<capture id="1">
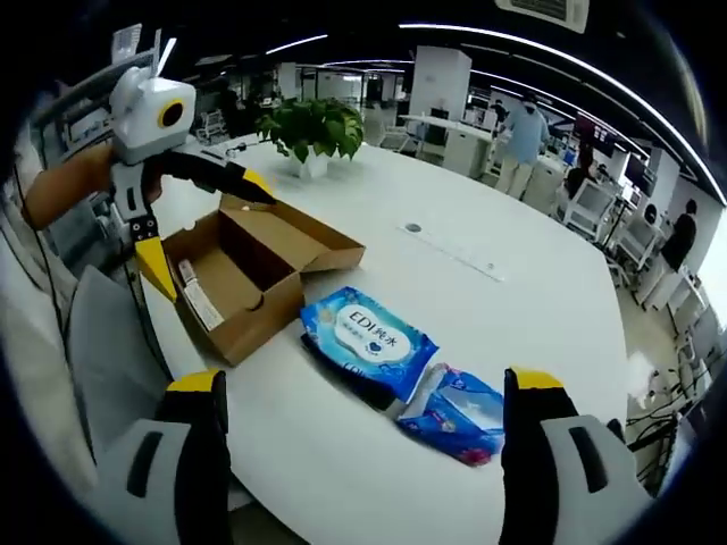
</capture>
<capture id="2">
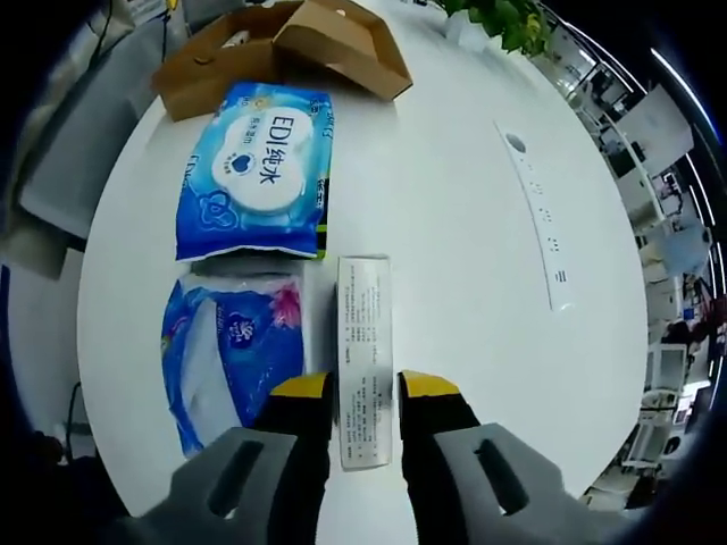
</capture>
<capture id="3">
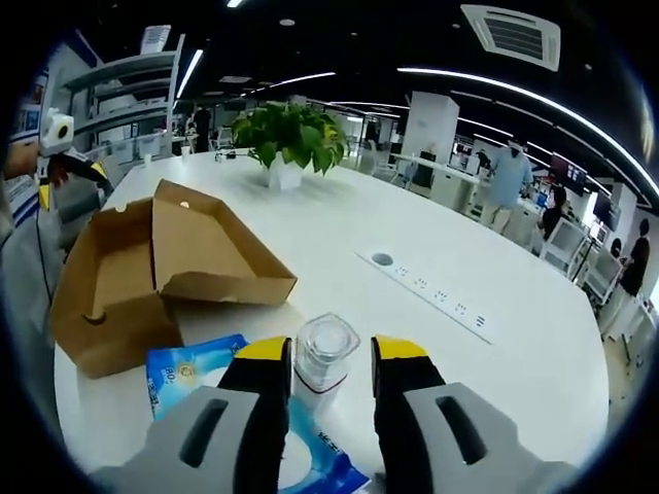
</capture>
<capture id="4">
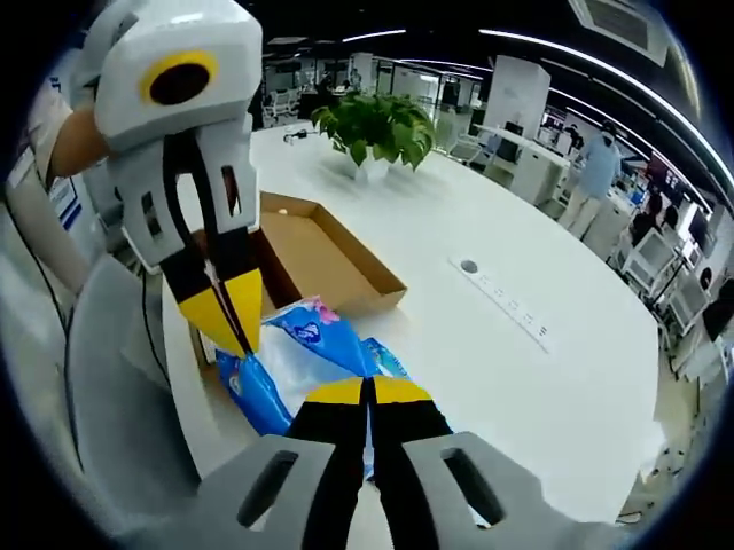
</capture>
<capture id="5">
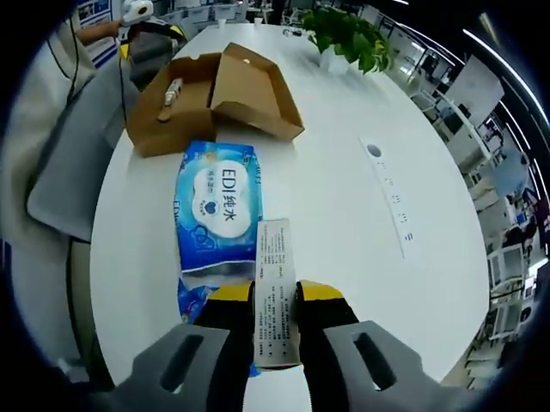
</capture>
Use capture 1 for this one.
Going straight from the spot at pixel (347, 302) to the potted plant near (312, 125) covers 58 centimeters.
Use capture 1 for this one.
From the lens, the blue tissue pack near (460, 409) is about 22 centimeters away.
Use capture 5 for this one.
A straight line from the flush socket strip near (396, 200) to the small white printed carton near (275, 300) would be 34 centimeters long.
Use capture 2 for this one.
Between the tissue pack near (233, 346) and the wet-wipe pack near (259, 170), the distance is 12 centimeters.
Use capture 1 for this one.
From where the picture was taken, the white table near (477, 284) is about 45 centimeters away.
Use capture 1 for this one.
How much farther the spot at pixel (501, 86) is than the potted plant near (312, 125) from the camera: 344 centimeters.
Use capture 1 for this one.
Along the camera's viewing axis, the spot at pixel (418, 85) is 420 centimeters out.
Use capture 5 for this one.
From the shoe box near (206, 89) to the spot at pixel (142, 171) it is 27 centimeters.
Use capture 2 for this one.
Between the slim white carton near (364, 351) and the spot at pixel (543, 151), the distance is 44 centimeters.
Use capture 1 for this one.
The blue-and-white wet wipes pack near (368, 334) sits 31 centimeters from the camera.
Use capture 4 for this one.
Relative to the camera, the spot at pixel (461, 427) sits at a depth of 25 centimeters.
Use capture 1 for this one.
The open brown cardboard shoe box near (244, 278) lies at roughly 41 centimeters from the camera.
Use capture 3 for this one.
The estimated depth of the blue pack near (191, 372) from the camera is 13 centimeters.
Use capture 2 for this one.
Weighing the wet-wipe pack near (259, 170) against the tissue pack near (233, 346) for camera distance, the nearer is the tissue pack.
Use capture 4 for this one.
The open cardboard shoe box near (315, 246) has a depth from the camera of 43 centimeters.
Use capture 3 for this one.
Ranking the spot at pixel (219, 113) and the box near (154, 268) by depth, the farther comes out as the spot at pixel (219, 113).
